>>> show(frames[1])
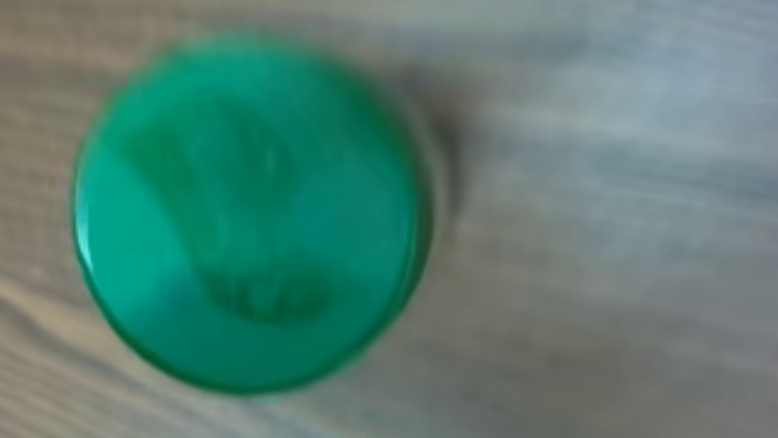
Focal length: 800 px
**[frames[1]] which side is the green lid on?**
Left.

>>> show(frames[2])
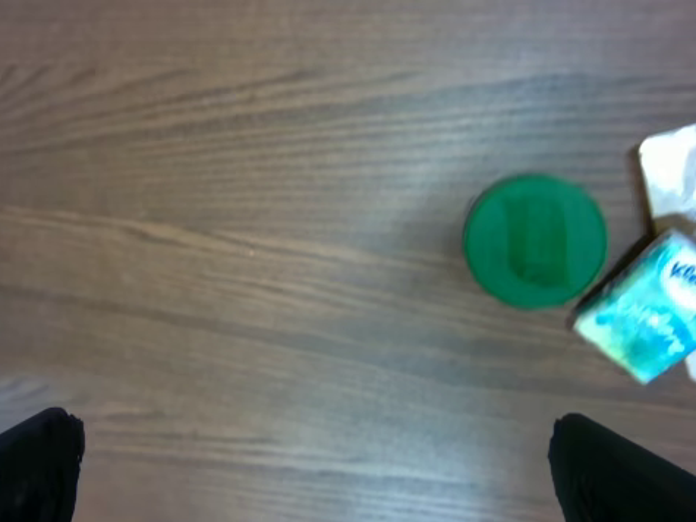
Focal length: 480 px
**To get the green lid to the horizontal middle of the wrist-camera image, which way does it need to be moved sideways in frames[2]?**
Left.

